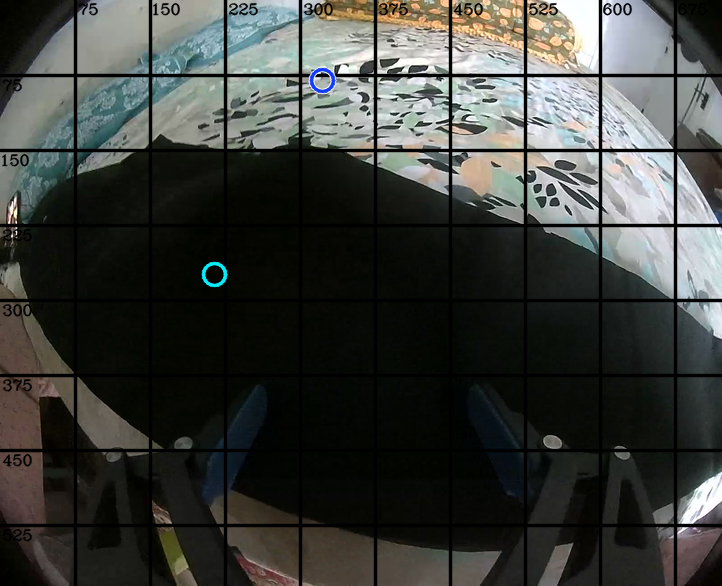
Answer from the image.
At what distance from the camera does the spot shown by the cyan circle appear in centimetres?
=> 13.0
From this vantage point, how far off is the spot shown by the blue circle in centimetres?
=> 30.7
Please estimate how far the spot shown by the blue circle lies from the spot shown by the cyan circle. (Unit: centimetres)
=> 37.2
